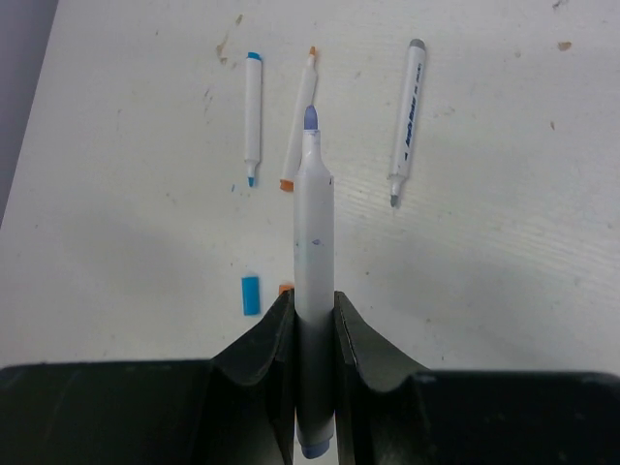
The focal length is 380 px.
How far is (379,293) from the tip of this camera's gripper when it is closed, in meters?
0.119

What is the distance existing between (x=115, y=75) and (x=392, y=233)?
354 millimetres

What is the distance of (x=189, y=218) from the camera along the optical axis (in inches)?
13.47

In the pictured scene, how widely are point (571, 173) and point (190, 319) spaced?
301 mm

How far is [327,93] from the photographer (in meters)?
0.287

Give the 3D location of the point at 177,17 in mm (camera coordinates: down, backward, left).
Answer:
(-217, -370, 138)

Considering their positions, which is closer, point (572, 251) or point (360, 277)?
point (572, 251)

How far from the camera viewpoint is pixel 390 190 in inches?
10.20

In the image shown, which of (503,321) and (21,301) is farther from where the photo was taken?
(21,301)

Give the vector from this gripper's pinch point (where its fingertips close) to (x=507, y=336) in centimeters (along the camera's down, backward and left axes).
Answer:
(4.0, -7.3, -11.2)

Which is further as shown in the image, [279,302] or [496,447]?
[279,302]

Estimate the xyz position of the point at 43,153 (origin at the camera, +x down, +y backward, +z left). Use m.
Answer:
(-0.104, -0.461, 0.336)

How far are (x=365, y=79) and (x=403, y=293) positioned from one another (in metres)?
0.154

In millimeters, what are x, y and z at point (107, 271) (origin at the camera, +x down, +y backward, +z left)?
(34, -388, 217)

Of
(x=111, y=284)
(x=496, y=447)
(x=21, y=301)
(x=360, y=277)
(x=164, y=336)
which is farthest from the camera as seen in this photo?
(x=21, y=301)

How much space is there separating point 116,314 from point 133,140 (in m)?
0.176

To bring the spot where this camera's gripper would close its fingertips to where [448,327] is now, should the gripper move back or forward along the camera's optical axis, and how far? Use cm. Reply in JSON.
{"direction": "forward", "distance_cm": 8.8}

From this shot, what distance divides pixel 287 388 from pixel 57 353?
44.1 cm

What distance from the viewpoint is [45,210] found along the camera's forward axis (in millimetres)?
449

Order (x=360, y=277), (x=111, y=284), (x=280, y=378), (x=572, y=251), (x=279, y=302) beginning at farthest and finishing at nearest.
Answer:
(x=111, y=284)
(x=360, y=277)
(x=572, y=251)
(x=279, y=302)
(x=280, y=378)

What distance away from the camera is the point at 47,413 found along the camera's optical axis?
31 millimetres

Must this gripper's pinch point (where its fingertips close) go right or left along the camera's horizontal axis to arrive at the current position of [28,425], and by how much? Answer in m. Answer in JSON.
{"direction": "left", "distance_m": 0.022}

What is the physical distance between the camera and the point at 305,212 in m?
0.111

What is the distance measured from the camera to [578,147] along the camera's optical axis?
213mm

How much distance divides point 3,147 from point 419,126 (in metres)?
0.552

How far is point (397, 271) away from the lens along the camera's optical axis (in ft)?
0.833

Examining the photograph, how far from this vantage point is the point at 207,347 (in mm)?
321
